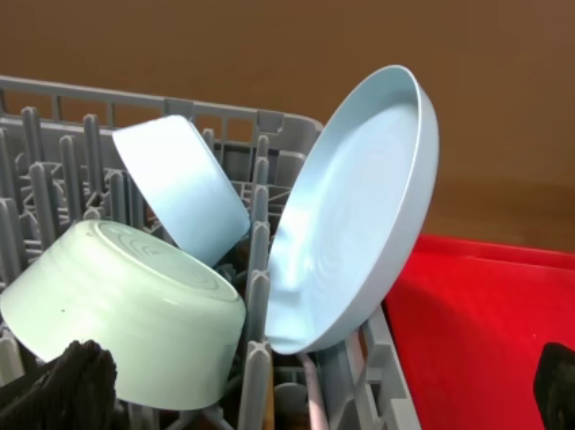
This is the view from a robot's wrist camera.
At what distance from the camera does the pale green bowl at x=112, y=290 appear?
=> I'd say 18.0 centimetres.
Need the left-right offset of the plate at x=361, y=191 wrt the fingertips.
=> My estimate is 2.5 centimetres to the right.
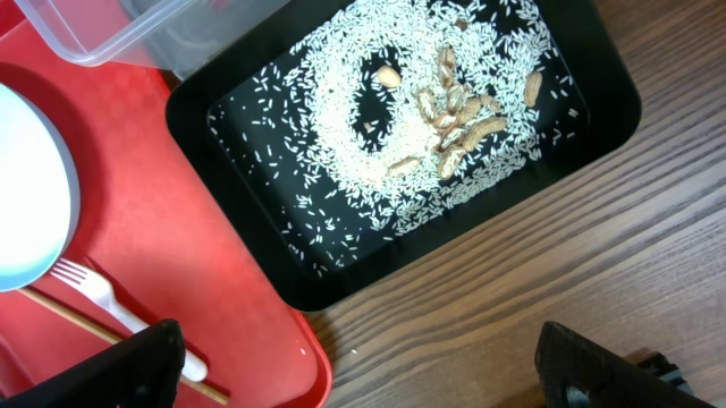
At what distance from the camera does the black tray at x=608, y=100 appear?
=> I'd say 24.2 centimetres.
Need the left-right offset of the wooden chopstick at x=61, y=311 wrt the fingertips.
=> My estimate is 27.3 centimetres to the left.
